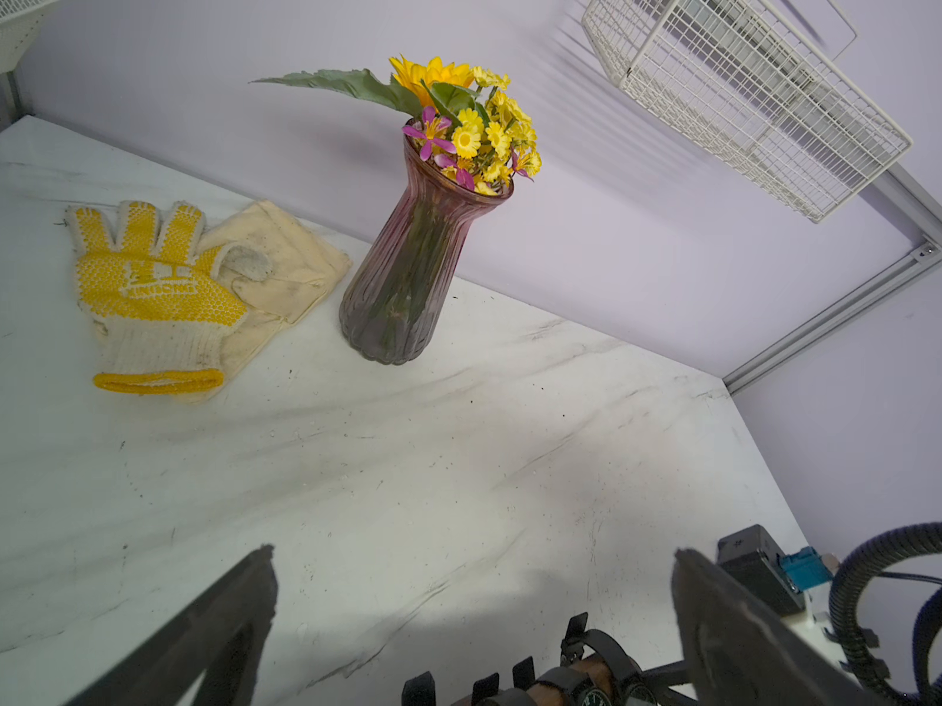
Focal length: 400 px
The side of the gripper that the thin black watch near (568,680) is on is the right.
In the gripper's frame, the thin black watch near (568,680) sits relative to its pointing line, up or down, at 20.2 centimetres down.
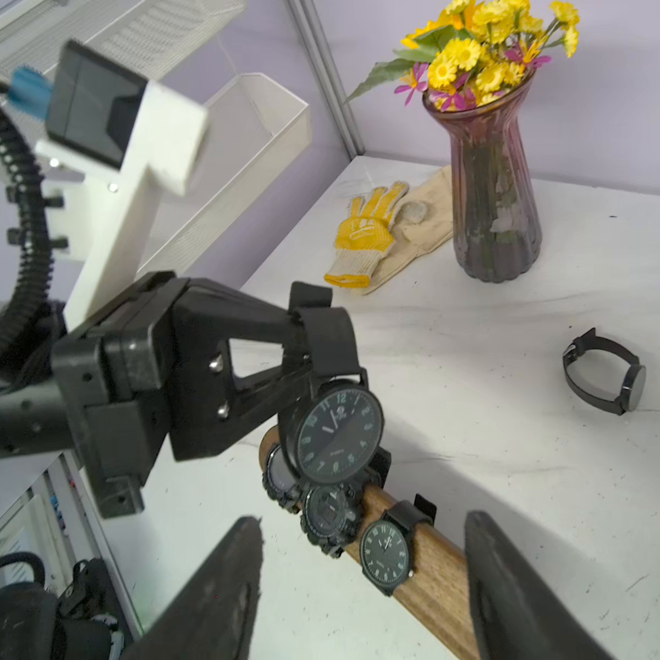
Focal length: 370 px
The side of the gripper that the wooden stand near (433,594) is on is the right.
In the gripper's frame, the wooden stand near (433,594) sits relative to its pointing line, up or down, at 17.6 centimetres down.
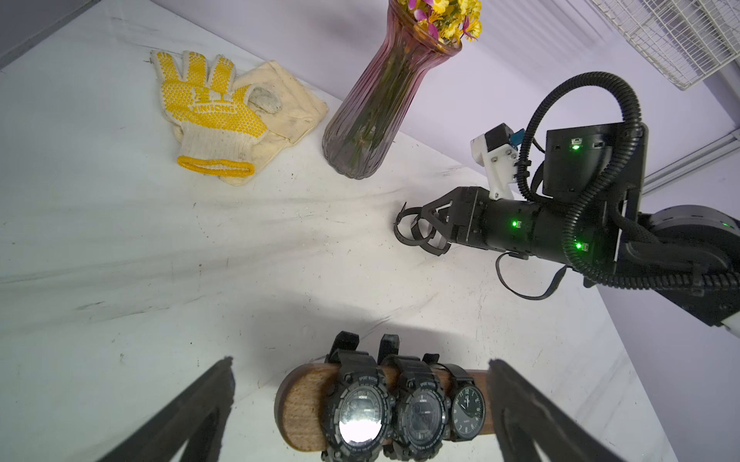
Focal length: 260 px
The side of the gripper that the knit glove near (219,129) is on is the left.
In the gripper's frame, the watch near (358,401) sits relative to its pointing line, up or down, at 9.4 centimetres down.
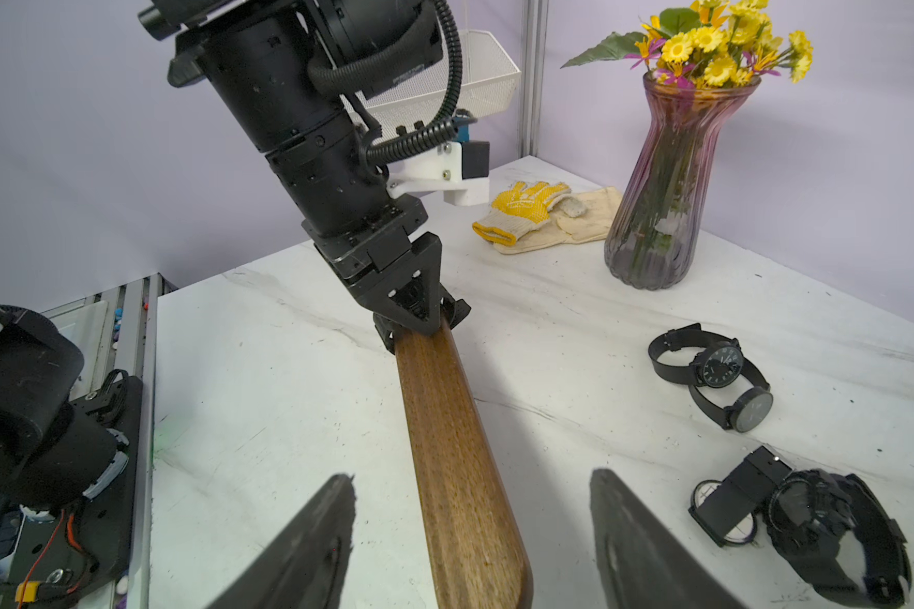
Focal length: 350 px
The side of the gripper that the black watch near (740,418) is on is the right.
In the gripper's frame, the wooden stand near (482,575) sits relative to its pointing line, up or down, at 9.6 centimetres down.
